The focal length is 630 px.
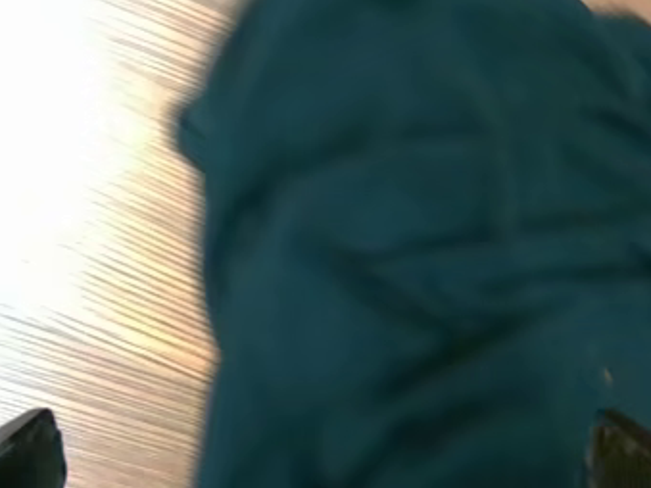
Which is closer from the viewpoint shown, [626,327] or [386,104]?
[386,104]

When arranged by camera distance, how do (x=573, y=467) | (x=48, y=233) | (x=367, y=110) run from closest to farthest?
(x=48, y=233), (x=367, y=110), (x=573, y=467)

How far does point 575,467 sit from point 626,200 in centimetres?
12.4

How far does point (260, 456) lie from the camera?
0.830 feet

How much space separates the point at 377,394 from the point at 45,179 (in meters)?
0.16

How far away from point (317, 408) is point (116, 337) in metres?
0.09

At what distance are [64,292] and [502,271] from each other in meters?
0.18

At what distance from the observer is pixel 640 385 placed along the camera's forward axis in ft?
0.96

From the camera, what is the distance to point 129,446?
0.796ft

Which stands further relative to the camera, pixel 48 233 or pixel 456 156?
pixel 456 156

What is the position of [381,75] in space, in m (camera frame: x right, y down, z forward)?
(0.023, -0.070, 0.255)

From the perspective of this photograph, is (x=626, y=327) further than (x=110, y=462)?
Yes

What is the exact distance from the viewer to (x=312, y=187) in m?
0.25

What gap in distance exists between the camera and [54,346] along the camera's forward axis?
0.769ft

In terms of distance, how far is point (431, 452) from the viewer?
269 mm

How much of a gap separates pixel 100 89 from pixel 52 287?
0.250 ft

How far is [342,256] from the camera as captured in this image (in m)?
0.26

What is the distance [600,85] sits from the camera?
27.8cm

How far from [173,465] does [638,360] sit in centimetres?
21.2

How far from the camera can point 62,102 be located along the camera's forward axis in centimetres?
23.0

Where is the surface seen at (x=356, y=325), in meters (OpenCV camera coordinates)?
(0.013, 0.033, 0.258)

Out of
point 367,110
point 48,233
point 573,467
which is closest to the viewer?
point 48,233

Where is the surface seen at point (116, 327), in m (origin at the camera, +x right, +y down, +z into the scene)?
(-0.080, 0.032, 0.239)
